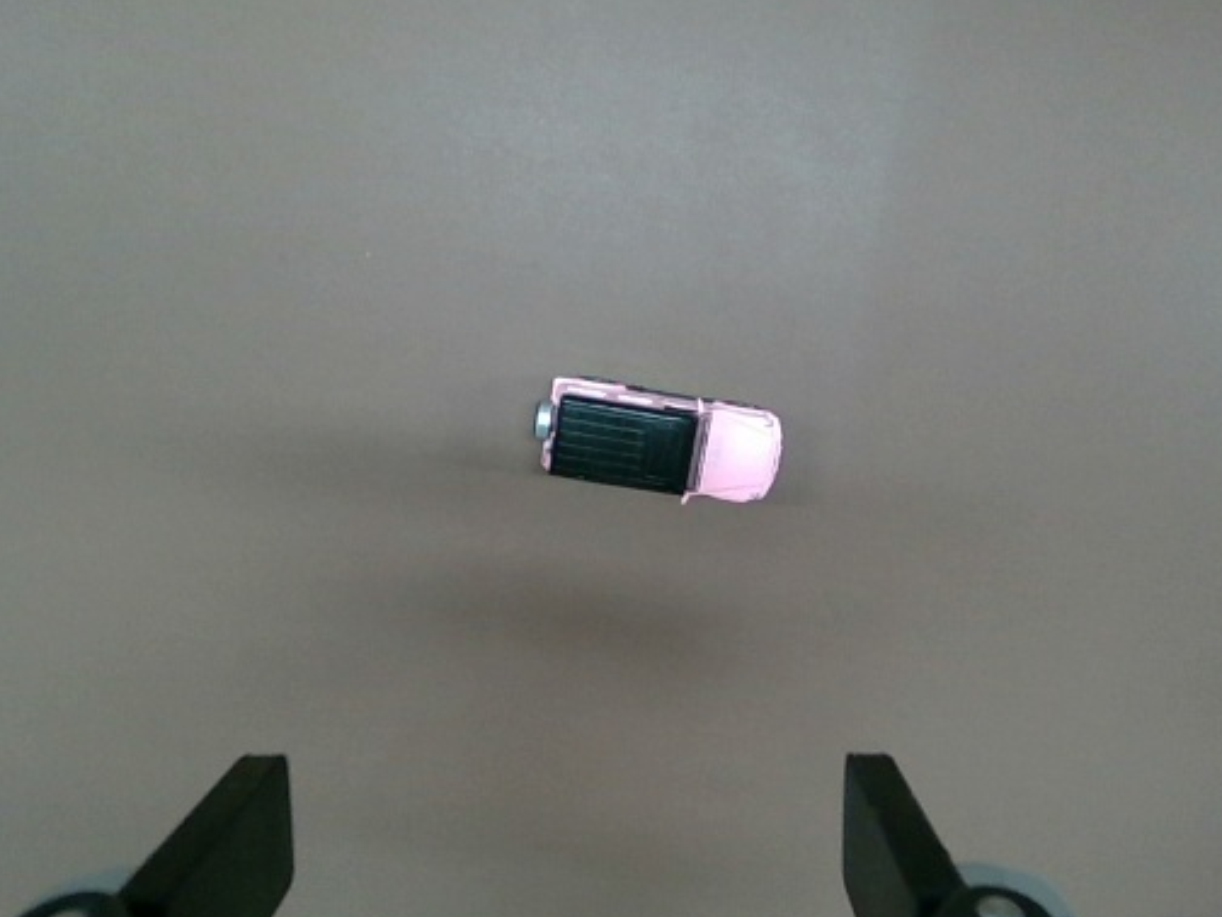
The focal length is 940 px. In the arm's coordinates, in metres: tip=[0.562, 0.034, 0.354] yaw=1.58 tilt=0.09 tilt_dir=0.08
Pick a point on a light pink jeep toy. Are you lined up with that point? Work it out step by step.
Light pink jeep toy: at (607, 433)
Going straight down, the gripper lands at: (604, 436)
Error right in the picture ≈ 0.002 m
Error up in the picture ≈ 0.002 m
Picture right, in the arm's axes = (cos(yaw), sin(yaw)) = (cos(1.58), sin(1.58)) = (-0.009, 1.000)
Picture up, in the arm's axes = (-sin(yaw), cos(yaw)) = (-1.000, -0.009)
Move = error right × picture right + error up × picture up = 0.002 × (-0.009, 1.000) + 0.002 × (-1.000, -0.009) = (-0.002, 0.002) m
New position = tip + move = (0.562, 0.034) + (-0.002, 0.002) = (0.560, 0.036) m
Length of the move = √((-0.002)² + 0.002²) = 0.003 m
Lined up (within 0.02 m)? 0.003 < 0.02, so yes
